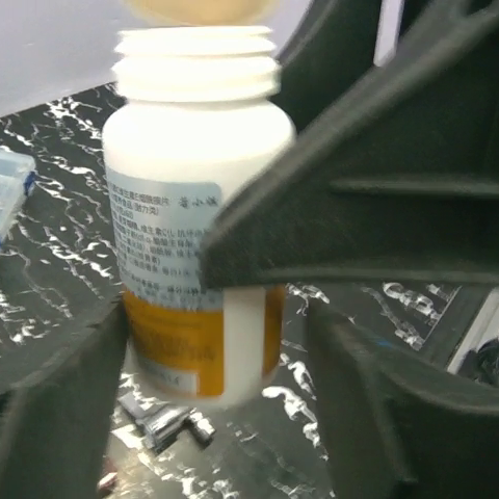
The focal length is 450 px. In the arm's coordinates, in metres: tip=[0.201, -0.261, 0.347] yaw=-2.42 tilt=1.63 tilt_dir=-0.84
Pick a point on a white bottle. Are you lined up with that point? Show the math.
White bottle: at (198, 134)
Where the gripper would land if lowered vertically: (214, 307)
Error right in the picture ≈ -0.018 m
Error up in the picture ≈ -0.002 m
Picture right, in the arm's axes = (cos(yaw), sin(yaw)) = (cos(-2.42), sin(-2.42)) = (-0.751, -0.661)
Picture up, in the arm's axes = (-sin(yaw), cos(yaw)) = (0.661, -0.751)
Move = error right * picture right + error up * picture up = -0.018 * (-0.751, -0.661) + (-0.002) * (0.661, -0.751) = (0.012, 0.013) m
New position = tip + move = (0.201, -0.261) + (0.012, 0.013) = (0.213, -0.248) m
Length of the move = sqrt(0.012^2 + 0.013^2) = 0.018 m
Lined up (within 0.02 m)? 0.018 < 0.02, so yes
